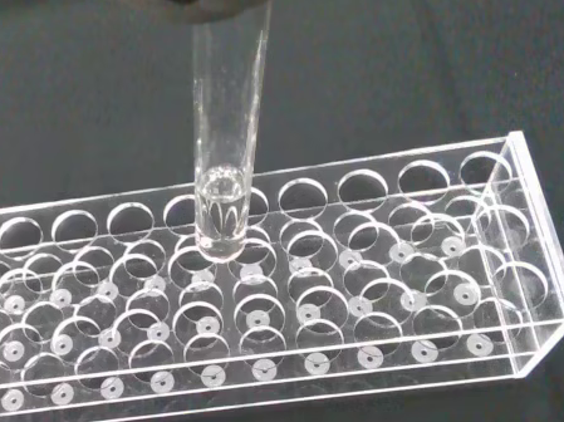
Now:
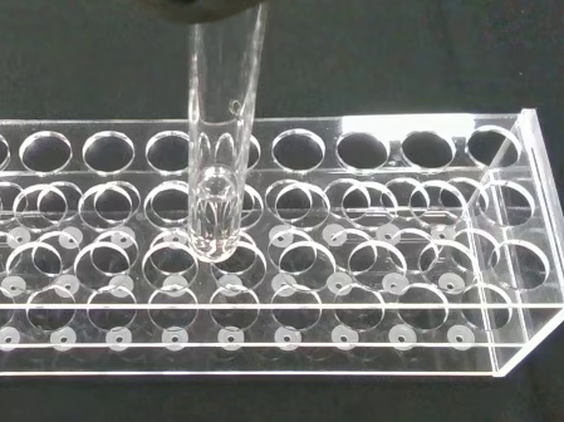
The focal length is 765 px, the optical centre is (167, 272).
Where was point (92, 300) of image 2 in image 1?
[133, 356]
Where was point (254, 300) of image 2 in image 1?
[280, 339]
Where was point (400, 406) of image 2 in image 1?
[429, 416]
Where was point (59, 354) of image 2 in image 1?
[110, 405]
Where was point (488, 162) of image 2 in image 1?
[483, 182]
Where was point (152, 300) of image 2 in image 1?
[188, 349]
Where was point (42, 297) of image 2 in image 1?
[88, 357]
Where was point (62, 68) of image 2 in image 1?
[79, 128]
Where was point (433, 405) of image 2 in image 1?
[461, 412]
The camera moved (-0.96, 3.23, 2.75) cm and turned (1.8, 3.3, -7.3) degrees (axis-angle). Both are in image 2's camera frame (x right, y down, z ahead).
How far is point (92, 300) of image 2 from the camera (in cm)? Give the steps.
In image 1: (133, 356)
Lens distortion: small
Corrected for the turn = (133, 356) rotated by (-1.8, -3.3, 7.3) degrees = (77, 373)
Shift in y = 373 - 300 = 73 px
Pixels from centre = 373 - 272 = 101 px
Depth = (focal length * move down - pixels from centre * move ahead) / shift = (765 * 3.23 - 101 * 2.75) / 73 = (2470.95 - 277.75) / 73 = 2193.2 / 73 = 30.0 cm
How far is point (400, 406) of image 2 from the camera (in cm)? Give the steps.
In image 1: (429, 416)
Lens distortion: small
Corrected for the turn = (429, 416) rotated by (-1.8, -3.3, 7.3) degrees = (361, 467)
Shift in y = 467 - 406 = 61 px
Pixels from centre = 467 - 272 = 195 px
Depth = (focal length * move down - pixels from centre * move ahead) / shift = (765 * 3.23 - 195 * 2.75) / 61 = (2470.95 - 536.25) / 61 = 1934.7 / 61 = 31.7 cm
